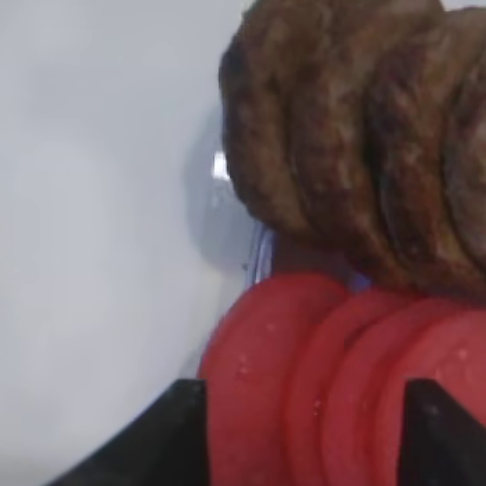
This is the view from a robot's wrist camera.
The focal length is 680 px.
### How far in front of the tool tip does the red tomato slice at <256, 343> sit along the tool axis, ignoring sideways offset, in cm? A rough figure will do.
7

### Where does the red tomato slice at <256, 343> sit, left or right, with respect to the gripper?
left

